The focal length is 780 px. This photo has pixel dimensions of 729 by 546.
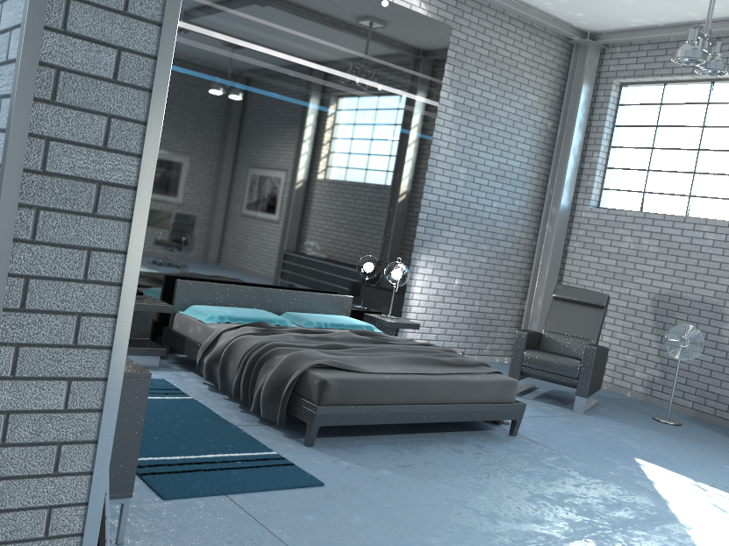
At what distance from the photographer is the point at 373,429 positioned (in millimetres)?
5339

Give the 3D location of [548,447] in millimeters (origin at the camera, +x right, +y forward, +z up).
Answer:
(1336, 5682, -1266)

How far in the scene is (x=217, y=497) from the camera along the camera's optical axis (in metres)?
3.64

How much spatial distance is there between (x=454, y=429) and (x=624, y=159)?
478 cm

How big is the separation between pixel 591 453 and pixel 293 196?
11.0 feet

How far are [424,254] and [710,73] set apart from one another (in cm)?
323

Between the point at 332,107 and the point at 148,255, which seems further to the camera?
the point at 332,107

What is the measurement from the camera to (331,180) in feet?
23.9

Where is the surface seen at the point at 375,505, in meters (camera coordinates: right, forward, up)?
(0.06, 3.90, -1.16)

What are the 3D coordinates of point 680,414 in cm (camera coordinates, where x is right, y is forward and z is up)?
(320, 796, -144)

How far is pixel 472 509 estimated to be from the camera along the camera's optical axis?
4089 millimetres

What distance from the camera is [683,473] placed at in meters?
5.61

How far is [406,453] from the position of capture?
4.89 metres

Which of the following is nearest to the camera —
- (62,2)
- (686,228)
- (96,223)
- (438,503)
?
(62,2)

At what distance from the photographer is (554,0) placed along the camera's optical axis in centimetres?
813

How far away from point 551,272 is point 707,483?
4.02 meters

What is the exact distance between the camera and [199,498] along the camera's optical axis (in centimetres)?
359

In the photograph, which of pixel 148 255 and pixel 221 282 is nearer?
pixel 148 255

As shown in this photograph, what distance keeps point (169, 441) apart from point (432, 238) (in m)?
4.67

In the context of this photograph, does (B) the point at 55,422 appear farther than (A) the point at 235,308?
No

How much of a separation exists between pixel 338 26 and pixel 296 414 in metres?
3.88

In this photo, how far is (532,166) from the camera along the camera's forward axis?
9192 mm

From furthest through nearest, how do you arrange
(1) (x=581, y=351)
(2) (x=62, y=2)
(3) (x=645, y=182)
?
(3) (x=645, y=182) > (1) (x=581, y=351) > (2) (x=62, y=2)
